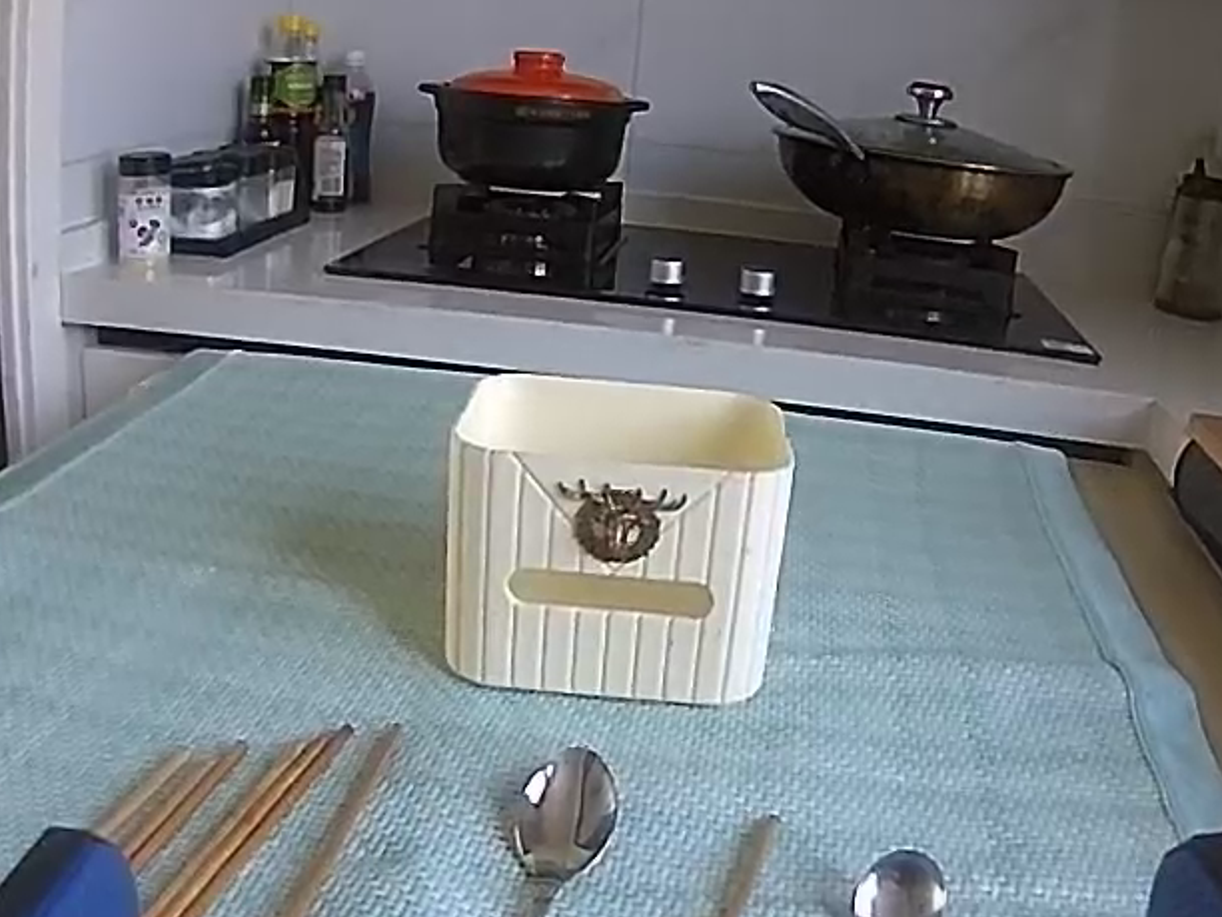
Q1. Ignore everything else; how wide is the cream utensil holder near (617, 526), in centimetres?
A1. Around 16 cm, I'd say.

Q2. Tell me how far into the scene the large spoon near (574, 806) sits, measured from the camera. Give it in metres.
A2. I'd say 0.48 m.

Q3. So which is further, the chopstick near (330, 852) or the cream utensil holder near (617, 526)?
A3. Looks like the cream utensil holder.

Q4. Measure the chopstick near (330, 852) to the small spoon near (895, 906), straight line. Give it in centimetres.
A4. 22 cm or so.

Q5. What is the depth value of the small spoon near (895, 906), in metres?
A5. Estimated at 0.44 m.

